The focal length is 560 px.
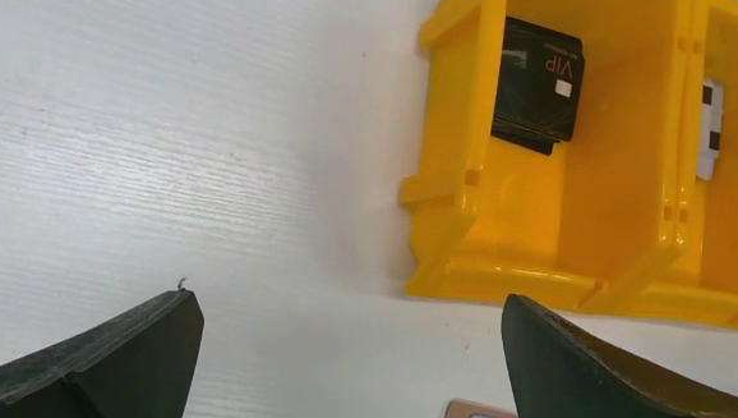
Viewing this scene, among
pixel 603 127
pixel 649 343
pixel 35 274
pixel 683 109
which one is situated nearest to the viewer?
pixel 35 274

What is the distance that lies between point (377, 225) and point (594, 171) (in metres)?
0.13

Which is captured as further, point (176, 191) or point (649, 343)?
point (649, 343)

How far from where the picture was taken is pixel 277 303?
0.943 ft

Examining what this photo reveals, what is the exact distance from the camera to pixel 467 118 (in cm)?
24.8

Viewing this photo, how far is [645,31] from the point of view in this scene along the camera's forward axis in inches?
12.00

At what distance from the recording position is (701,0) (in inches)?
11.50

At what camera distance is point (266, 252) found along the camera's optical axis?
287 mm

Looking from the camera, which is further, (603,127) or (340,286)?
(603,127)

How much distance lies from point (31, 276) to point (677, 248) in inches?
12.26

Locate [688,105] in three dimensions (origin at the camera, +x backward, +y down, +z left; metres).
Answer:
(-0.285, -0.053, -0.163)

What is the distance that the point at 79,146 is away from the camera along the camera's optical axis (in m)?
0.26

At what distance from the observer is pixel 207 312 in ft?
0.90

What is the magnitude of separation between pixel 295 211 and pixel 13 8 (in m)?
0.16

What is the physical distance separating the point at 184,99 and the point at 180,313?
0.17 metres

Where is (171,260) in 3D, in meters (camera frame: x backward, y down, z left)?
(-0.272, 0.025, 0.098)

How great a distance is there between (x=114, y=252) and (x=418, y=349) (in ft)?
0.55

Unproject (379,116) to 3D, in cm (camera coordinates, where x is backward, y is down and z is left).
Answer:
(-31.4, -5.1, -0.6)

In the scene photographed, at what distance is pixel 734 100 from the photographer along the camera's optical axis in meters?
0.38

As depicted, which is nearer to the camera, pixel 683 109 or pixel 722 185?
pixel 683 109

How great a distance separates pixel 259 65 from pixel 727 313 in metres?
0.32

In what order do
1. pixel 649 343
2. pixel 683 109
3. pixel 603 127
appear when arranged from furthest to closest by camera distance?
1. pixel 649 343
2. pixel 603 127
3. pixel 683 109

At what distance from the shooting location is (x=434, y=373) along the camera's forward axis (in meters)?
0.31
